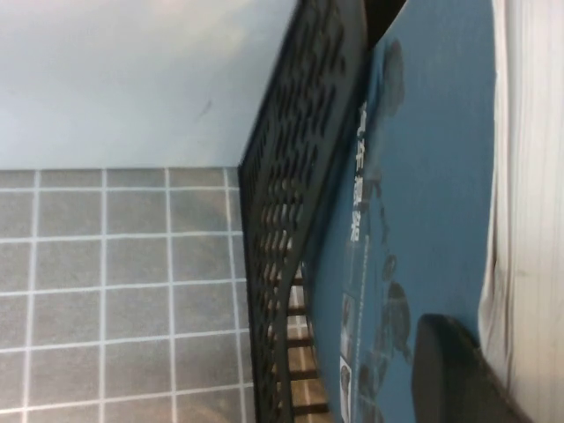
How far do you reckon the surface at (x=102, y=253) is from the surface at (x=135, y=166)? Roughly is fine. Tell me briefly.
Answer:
A string stretched from the surface at (x=102, y=253) to the surface at (x=135, y=166) would measure 0.08 meters.
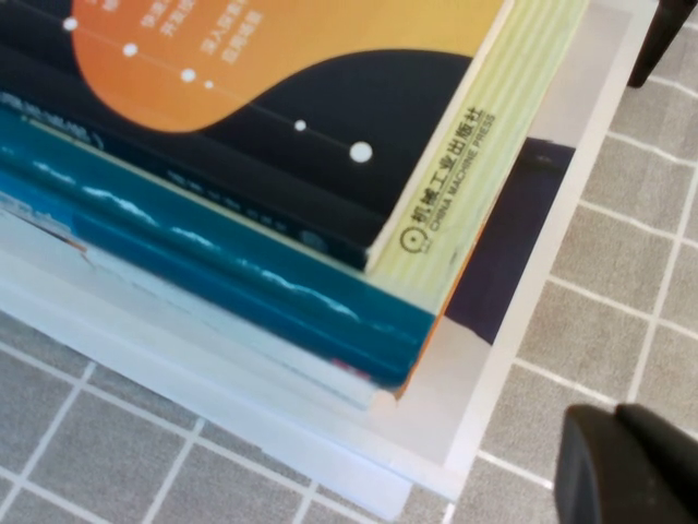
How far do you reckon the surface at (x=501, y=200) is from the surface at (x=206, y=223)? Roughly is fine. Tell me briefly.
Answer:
A string stretched from the surface at (x=501, y=200) to the surface at (x=206, y=223) would measure 0.13 meters.
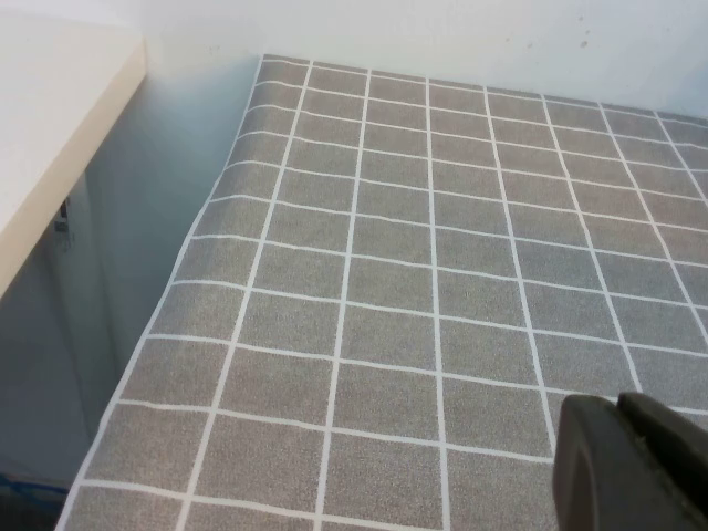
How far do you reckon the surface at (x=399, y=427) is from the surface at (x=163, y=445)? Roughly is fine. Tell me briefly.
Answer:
A string stretched from the surface at (x=399, y=427) to the surface at (x=163, y=445) would measure 0.11 meters.
